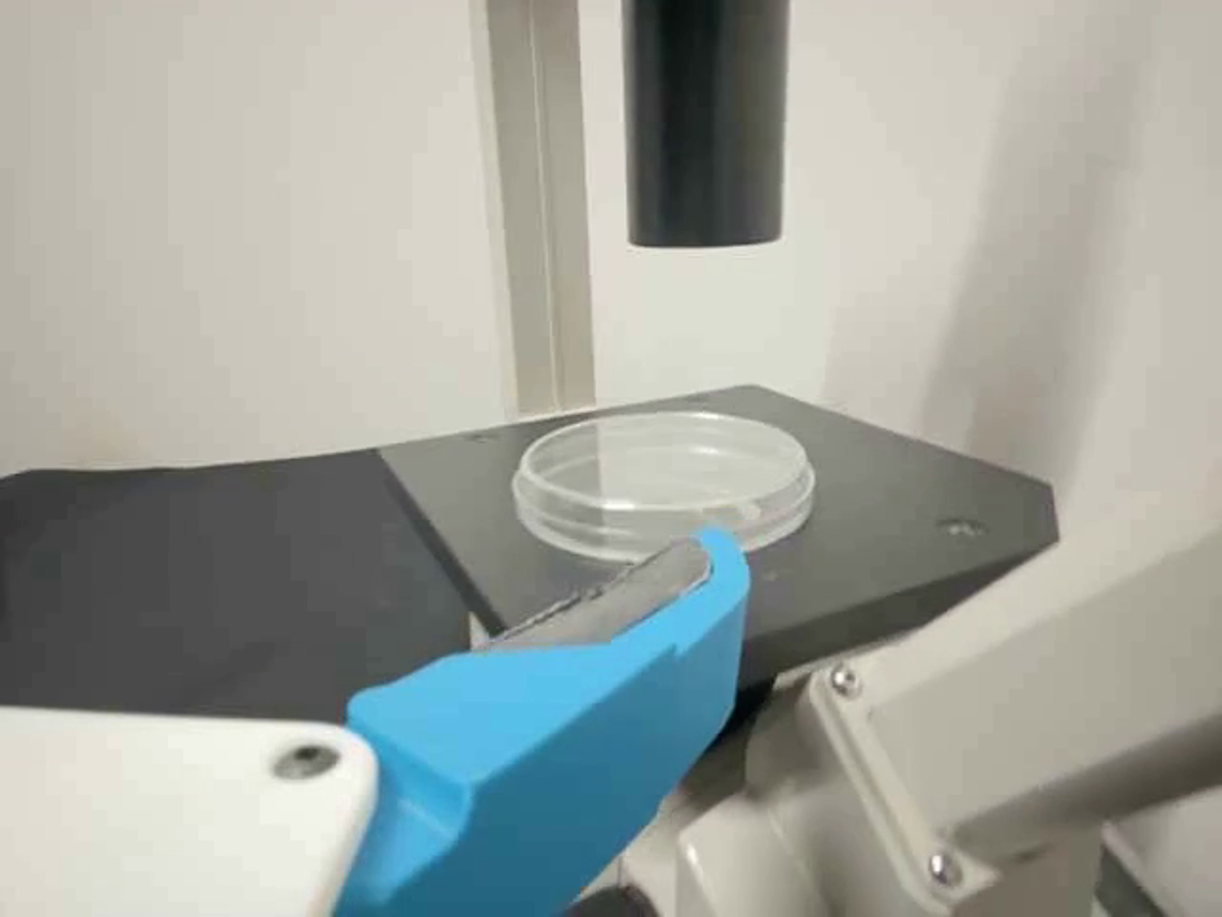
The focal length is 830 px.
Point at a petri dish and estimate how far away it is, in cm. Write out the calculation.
Position in the image: (608, 488)
Edge pixels: (514, 495), (814, 475)
Span in the image = sqrt((814 - 514)^2 + (495 - 475)^2) = 301 px
Physical span: about 8.7 cm
Depth = focal length * physical span / span in the image = 830 * 8.7 / 301 = 24.0 cm
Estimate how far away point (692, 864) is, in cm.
19.9
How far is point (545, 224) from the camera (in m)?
0.35
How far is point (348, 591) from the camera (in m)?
0.58
